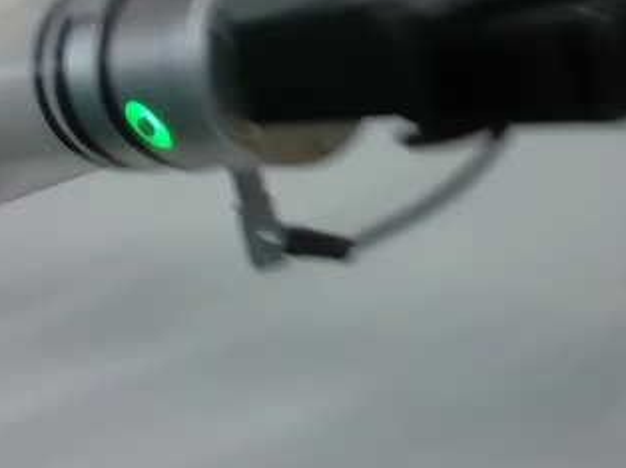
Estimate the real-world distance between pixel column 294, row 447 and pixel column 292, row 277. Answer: 14.0cm.
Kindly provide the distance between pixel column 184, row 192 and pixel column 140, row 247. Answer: 6.8cm.
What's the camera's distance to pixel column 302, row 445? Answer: 48.4cm.
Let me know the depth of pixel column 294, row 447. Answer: 48.6cm.
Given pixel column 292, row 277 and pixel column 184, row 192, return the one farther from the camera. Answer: Pixel column 184, row 192.
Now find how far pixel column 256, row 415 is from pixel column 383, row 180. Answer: 21.1cm.
